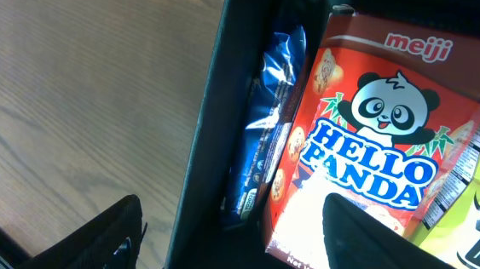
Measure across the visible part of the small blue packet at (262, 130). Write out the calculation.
Physical size ≈ 12.7 cm
Opposite edges: (234, 225), (294, 29)
Size in the image = √((294 − 234)² + (225 − 29)²) = 205 px
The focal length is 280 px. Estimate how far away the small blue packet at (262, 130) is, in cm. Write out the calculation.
Distance = focal length × physical size ÷ size in the image = 280 × 12.7 ÷ 205 = 17.3 cm
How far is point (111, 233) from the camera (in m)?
0.072
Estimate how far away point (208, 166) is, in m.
0.148
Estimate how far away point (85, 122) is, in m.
0.277
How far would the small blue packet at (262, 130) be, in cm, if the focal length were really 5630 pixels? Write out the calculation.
Distance = focal length × physical size ÷ size in the image = 5630 × 12.7 ÷ 205 = 348.8 cm
